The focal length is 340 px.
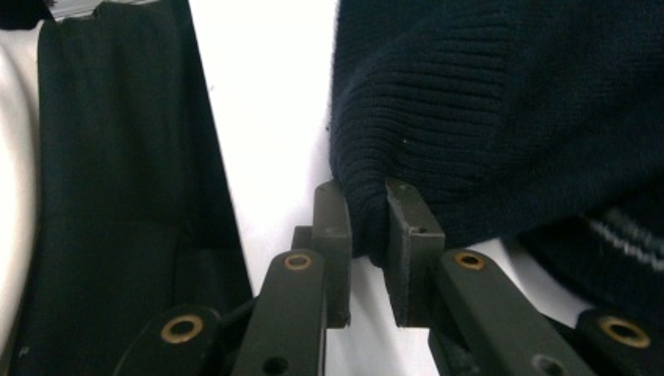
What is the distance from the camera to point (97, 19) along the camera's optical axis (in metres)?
0.256

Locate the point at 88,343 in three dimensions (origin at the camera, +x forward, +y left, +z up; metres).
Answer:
(0.173, 0.124, -0.080)

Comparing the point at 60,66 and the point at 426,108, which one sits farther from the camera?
the point at 60,66

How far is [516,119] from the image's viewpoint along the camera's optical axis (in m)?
0.112

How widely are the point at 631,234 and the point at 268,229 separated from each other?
0.397ft

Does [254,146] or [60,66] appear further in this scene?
[60,66]

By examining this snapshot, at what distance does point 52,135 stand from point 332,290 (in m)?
0.220

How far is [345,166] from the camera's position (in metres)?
0.102

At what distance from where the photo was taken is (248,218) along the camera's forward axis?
12.5 centimetres

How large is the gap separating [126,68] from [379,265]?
239 millimetres

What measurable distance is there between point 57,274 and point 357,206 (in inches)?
7.03

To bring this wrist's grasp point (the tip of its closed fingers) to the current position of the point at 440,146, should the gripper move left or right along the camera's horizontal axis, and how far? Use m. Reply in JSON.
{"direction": "right", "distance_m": 0.026}

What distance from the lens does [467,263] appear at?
0.231 ft

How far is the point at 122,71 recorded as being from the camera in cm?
23.7

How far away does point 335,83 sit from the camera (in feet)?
0.444

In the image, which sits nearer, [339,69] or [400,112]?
[400,112]

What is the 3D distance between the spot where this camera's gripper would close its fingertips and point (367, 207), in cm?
2.0

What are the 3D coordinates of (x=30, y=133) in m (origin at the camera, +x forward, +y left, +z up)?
(0.202, 0.180, 0.032)

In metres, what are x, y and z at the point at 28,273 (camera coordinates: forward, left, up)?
(0.174, 0.155, -0.044)

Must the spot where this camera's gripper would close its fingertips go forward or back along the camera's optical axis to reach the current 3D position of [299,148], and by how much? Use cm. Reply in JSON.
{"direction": "forward", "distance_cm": 2.3}

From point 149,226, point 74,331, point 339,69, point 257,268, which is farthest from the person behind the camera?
point 149,226

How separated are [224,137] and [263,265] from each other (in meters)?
0.058

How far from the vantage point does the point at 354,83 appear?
0.380ft

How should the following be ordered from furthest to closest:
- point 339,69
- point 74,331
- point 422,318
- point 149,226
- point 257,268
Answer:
point 149,226, point 74,331, point 339,69, point 257,268, point 422,318

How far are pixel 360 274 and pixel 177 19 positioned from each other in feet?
0.848

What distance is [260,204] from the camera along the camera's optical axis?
0.127 m

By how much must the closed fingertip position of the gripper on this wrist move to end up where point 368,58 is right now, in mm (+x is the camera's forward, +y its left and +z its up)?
(15, -5, 55)
